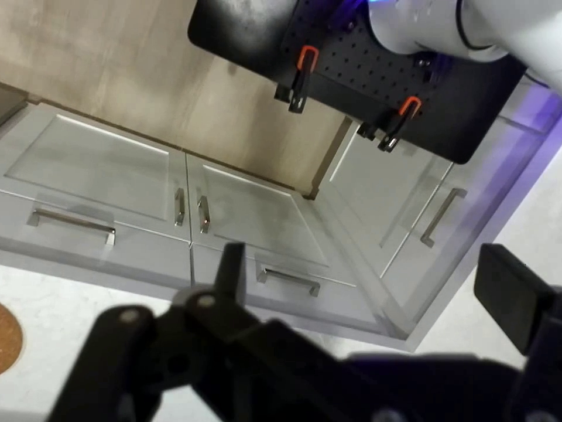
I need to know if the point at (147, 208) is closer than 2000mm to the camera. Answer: Yes
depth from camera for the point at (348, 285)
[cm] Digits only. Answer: 109.3
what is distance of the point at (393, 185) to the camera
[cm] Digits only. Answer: 118.0
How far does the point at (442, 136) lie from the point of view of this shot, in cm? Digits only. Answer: 83.6
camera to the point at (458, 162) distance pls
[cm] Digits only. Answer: 87.3
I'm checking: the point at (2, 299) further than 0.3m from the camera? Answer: Yes
